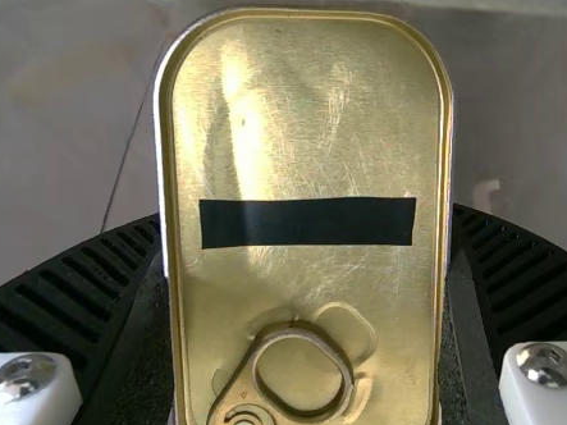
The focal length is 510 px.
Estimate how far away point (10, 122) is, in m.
0.311
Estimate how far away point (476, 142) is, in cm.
29.4
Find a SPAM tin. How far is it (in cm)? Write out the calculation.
Pixel: (311, 159)
Edges: (163, 249), (448, 249)
Size in the image = 448 - 163 = 285 px
Physical size ≈ 5.2 cm
Distance = focal length * physical size / size in the image = 510 * 5.2 / 285 = 9.3 cm
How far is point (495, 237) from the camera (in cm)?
10.0
